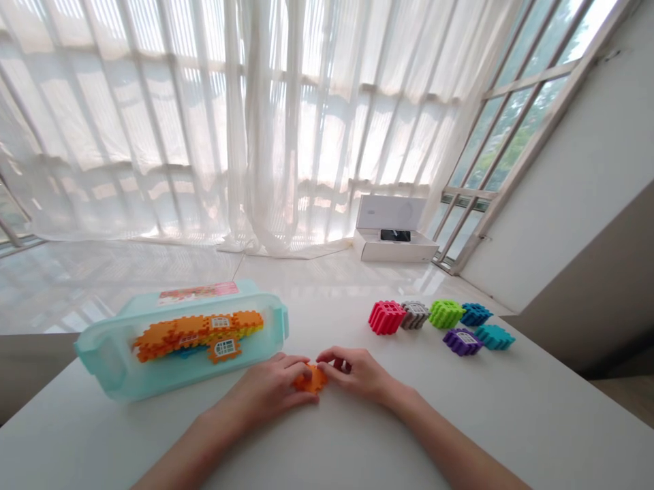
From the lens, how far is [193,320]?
0.382 meters

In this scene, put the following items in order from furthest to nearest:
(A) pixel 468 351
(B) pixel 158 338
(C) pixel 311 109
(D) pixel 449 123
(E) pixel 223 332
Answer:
(D) pixel 449 123
(C) pixel 311 109
(A) pixel 468 351
(E) pixel 223 332
(B) pixel 158 338

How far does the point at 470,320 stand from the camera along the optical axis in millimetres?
531

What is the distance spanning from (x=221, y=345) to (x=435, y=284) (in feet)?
3.182

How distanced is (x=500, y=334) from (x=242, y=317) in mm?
555

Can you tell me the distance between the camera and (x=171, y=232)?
1.016 metres

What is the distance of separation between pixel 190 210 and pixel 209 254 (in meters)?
0.285

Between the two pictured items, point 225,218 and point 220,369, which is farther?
point 225,218

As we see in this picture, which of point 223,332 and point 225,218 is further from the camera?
point 225,218

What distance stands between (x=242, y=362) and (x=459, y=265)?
923 mm

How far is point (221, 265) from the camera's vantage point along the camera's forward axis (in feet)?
3.552

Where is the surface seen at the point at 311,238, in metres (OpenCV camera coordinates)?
(-0.087, -0.046, 1.160)

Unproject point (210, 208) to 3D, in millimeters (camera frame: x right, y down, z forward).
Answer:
(-505, -207, 925)

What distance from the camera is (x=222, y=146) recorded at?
82.0 centimetres

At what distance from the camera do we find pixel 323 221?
1101mm

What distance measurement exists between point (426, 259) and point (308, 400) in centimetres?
94.2

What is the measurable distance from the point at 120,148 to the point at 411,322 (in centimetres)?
122.8

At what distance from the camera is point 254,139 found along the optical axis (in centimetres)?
77.2

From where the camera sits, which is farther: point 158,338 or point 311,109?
point 311,109

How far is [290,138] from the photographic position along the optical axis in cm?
79.2

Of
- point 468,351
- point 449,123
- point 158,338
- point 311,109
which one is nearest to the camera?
point 158,338

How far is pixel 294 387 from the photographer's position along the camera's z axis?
13.13 inches

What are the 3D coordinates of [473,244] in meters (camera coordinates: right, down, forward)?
(0.589, -0.001, 0.882)
